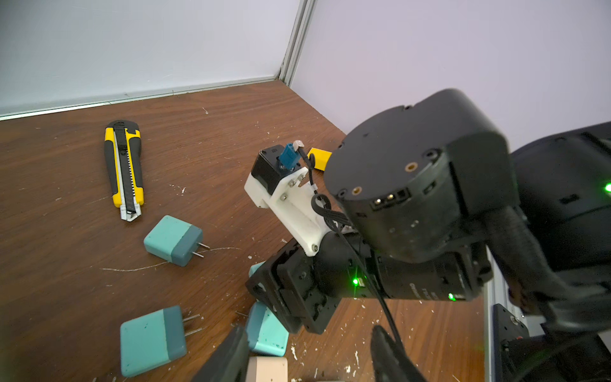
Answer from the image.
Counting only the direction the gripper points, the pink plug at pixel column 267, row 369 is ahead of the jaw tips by 5 cm.
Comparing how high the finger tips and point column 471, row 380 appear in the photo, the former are higher.
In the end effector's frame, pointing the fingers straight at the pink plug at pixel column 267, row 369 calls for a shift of 4 cm to the left and 13 cm down.
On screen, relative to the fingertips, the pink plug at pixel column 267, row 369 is lower.
